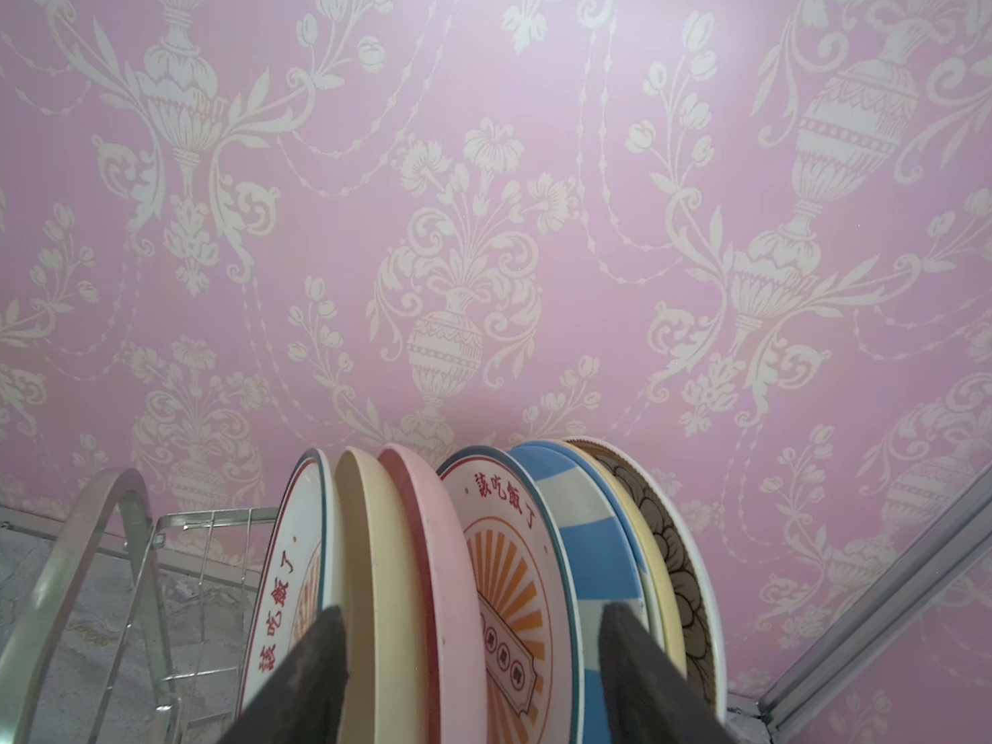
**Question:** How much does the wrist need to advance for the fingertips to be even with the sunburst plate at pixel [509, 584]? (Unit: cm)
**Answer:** 11.5 cm

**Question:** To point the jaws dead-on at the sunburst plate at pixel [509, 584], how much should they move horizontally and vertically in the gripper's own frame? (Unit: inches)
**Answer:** Right: 0.9 in / down: 4.9 in

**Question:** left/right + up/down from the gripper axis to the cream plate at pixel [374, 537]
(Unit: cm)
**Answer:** Left: 3.8 cm / down: 4.6 cm

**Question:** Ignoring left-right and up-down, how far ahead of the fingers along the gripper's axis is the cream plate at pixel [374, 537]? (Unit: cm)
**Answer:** 7.0 cm

